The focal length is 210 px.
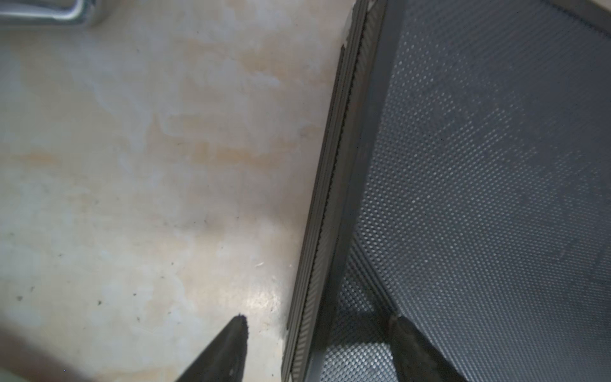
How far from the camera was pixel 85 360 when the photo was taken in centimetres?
12.5

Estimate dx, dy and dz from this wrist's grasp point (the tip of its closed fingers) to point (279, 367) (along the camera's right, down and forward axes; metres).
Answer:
(-0.021, 0.063, 0.056)

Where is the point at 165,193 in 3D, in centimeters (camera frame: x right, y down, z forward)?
(-8.1, -0.1, 11.9)

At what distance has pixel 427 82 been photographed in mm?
80

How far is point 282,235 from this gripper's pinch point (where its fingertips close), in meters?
0.052

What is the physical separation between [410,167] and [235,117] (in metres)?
0.094

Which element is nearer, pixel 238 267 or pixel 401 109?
pixel 401 109

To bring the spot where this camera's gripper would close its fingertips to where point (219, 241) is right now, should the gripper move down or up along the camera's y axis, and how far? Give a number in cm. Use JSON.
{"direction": "up", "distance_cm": 2.4}

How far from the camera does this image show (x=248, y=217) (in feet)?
0.428

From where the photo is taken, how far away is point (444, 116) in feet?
0.277

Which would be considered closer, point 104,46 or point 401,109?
point 401,109

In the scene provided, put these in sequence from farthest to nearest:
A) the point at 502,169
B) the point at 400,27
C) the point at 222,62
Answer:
the point at 222,62, the point at 502,169, the point at 400,27

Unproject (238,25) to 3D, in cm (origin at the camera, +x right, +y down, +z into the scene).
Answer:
(-3.7, -8.4, 11.3)

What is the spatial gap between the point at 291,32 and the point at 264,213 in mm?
98

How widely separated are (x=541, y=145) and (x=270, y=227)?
5.49 inches

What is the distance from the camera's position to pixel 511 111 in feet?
0.292

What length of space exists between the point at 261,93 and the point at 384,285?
11.3cm

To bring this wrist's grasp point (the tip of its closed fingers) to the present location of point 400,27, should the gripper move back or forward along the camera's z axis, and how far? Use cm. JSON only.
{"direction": "back", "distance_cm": 2.2}

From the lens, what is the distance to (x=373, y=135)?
0.079 m

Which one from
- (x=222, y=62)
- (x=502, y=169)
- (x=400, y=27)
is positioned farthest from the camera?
(x=222, y=62)

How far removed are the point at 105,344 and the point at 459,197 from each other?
0.206m

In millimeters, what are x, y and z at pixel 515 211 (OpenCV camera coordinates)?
(96, 7, 100)

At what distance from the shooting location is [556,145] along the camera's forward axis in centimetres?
9.6

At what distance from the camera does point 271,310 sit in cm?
14.3

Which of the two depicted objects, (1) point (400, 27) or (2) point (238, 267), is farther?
(2) point (238, 267)

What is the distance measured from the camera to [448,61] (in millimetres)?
81

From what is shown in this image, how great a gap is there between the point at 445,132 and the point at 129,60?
0.151 meters
